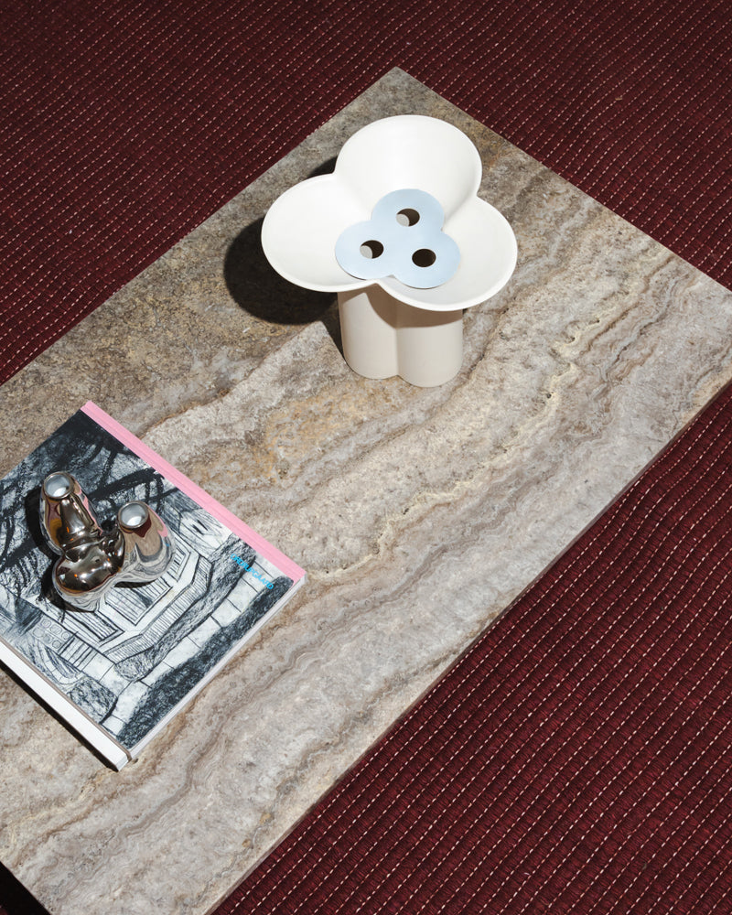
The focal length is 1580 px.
Input: Tell me the distance from the viewpoint to pixel <696, 697>. (in m) Round it.
Output: 2.1
Input: Length of the straight line joining the book spine at <195, 492> and the vase pedestal base at <399, 338> (m)? Round it.
Output: 0.3
Input: What distance separates the book spine at <195, 492> from the camera (m)? Round it.
Output: 1.7
Input: The cloud-shaped vase at <386, 299> from pixel <233, 613>, distance (m)? Round it.
Output: 0.4
Input: camera to the silver metallic sculpture distance pls
(in m) Round it.
Output: 1.6
Input: From where this photo was taken, how far away is the cloud-shaped vase at <386, 299> (m)? Round it.
Output: 1.7
Input: distance from camera to the vase pedestal base (m)? Round it.
Output: 1.7
Input: What depth does the camera see pixel <233, 613> at (m)? Round it.
Output: 1.7
